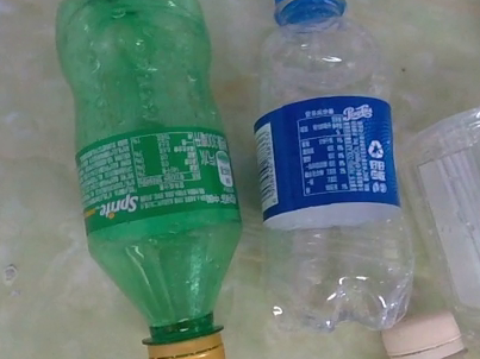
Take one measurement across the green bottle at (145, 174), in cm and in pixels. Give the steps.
Real size ≈ 5.8 cm
Endpoints: (80, 186), (230, 159)
Size in the image = √((230 − 80)² + (186 − 159)²) = 152 px
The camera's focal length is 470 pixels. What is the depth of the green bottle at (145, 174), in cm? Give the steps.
Depth = focal length × real size ÷ size in the image = 470 × 5.8 ÷ 152 = 17.9 cm
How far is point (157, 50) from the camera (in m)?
0.174
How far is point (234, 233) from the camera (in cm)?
18.2
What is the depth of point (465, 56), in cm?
24.0
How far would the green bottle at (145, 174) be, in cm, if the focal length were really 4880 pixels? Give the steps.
Depth = focal length × real size ÷ size in the image = 4880 × 5.8 ÷ 152 = 186.2 cm
